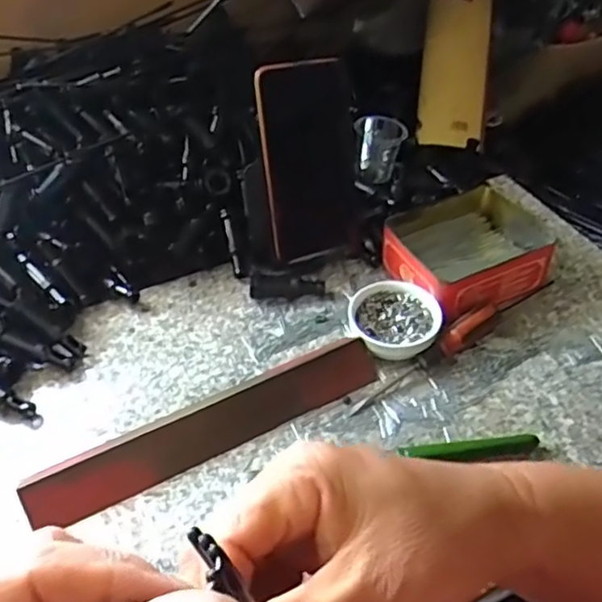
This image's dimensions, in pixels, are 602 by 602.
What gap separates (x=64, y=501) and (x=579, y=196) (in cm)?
59.6

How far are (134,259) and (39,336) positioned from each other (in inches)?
4.82

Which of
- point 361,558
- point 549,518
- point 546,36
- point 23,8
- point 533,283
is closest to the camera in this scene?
point 361,558

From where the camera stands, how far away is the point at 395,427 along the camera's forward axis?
46.1 centimetres

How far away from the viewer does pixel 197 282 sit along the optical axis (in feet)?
1.91

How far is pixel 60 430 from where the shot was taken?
47.9 cm

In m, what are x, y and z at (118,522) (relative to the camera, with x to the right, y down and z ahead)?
(-0.118, 0.143, 0.407)

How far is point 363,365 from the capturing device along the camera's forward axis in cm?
49.4

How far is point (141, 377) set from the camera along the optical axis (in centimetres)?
50.6

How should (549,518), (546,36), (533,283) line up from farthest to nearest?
(546,36) → (533,283) → (549,518)

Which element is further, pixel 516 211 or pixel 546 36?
pixel 546 36

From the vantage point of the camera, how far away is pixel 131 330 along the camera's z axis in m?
0.54

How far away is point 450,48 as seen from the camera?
724mm

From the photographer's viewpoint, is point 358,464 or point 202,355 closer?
point 358,464

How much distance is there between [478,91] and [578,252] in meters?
0.24

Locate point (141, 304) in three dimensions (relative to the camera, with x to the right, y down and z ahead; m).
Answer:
(-0.143, 0.003, 0.563)

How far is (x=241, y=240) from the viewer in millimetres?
585

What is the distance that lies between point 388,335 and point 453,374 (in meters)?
0.06

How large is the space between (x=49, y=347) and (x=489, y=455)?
0.35 metres

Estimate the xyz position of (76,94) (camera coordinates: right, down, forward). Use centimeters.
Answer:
(-21.4, -19.7, 59.8)

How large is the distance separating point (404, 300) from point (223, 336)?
0.511ft

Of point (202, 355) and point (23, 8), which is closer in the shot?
point (202, 355)

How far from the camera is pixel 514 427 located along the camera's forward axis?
18.02 inches
